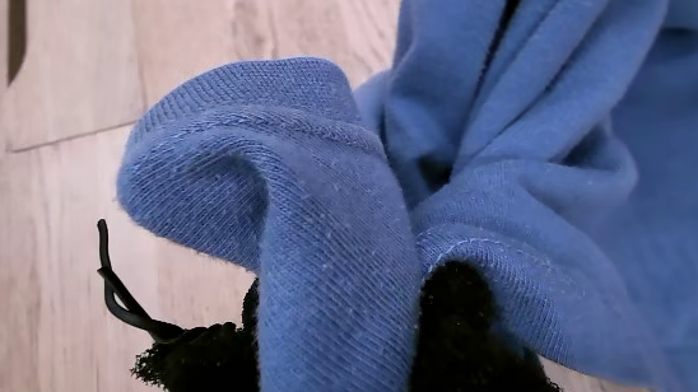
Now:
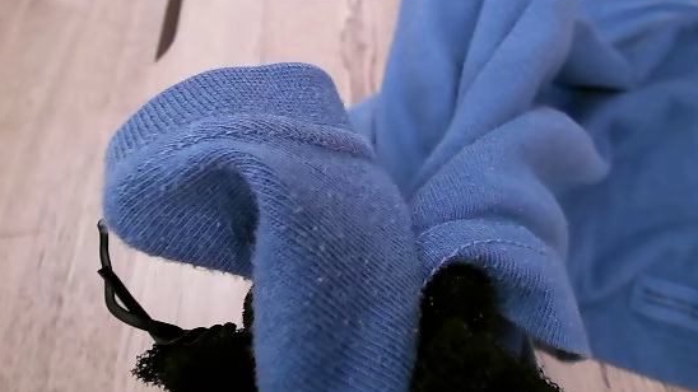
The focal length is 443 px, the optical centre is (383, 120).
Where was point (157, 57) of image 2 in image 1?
[9, 79]
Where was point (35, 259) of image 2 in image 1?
out of view
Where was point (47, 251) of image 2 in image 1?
out of view
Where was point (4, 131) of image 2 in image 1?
out of view
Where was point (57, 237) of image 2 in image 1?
out of view
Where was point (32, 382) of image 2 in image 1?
out of view
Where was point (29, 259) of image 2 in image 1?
out of view
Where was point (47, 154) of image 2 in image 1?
out of view
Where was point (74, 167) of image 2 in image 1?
out of view
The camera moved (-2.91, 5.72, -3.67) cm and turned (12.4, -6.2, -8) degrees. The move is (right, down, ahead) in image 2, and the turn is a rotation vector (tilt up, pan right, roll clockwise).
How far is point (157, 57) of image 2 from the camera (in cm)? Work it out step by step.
Match in image 1: (9, 79)
Lens distortion: small
Without the rotation = (9, 79) rotated by (-12.4, 6.2, 8) degrees = (89, 130)
Shift in y = 130 - 57 = 73 px
Pixels from centre = 130 - 120 = 10 px
Depth = (focal length * move down - pixels from centre * move ahead) / shift = (443 * 5.72 - 10 * (-3.67)) / 73 = (2533.96 - (-36.7)) / 73 = 2570.66 / 73 = 35.2 cm
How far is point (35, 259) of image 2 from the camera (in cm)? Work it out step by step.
Match in image 1: out of view, so can't triangulate
Estimated depth ≈ 28.6 cm
